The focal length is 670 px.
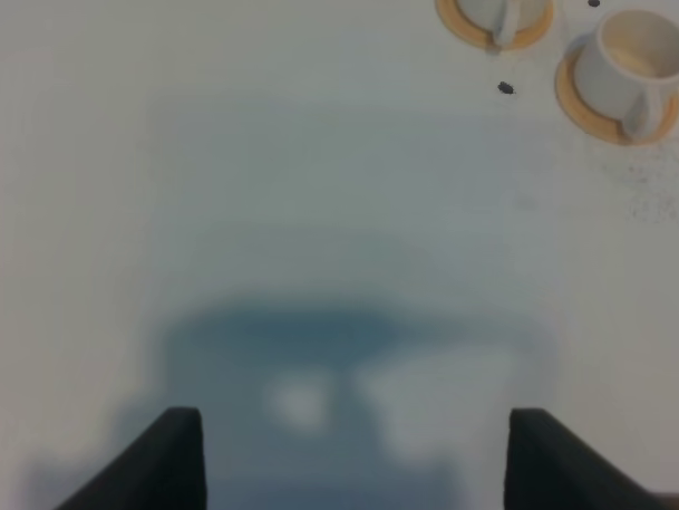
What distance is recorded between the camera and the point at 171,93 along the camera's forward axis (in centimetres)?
39.8

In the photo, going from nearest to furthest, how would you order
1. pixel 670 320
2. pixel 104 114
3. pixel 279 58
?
pixel 670 320, pixel 104 114, pixel 279 58

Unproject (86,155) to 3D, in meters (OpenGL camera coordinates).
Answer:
(-0.139, 0.054, -0.376)

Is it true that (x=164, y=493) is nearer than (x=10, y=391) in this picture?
Yes

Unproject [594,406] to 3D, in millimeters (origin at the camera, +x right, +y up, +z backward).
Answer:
(127, -76, -338)

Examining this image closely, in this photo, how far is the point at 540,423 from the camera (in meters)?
0.112

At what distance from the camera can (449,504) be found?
0.313 metres

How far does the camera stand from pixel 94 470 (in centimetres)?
30.8

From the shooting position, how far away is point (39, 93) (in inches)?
15.38

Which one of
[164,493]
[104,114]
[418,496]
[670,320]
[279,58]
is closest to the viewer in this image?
[164,493]

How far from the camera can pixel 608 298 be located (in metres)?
0.364

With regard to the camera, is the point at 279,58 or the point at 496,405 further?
the point at 279,58

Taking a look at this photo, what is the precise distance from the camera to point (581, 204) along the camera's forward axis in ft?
1.270

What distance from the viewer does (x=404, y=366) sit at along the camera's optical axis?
0.339 m

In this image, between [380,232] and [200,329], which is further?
[380,232]

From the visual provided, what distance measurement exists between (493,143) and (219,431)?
22.5cm

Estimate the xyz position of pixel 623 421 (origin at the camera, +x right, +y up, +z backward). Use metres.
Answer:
(0.141, -0.082, -0.335)

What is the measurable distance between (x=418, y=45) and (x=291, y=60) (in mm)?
81

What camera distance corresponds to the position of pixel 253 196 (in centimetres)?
37.4

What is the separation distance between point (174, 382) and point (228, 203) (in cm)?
10.1

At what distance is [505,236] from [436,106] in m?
0.092

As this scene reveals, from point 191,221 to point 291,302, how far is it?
2.80 inches
